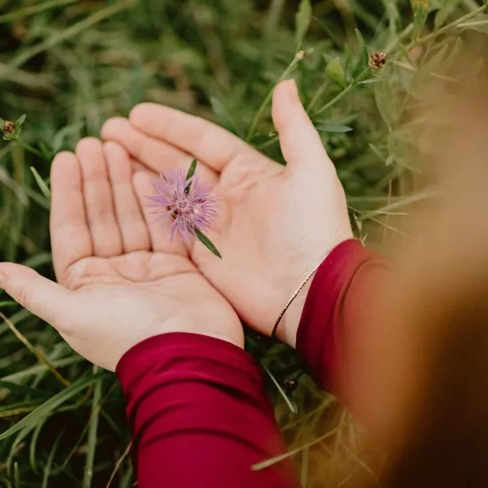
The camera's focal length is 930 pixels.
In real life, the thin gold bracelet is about 6.1 cm long.
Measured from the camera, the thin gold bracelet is 54.9 cm away.
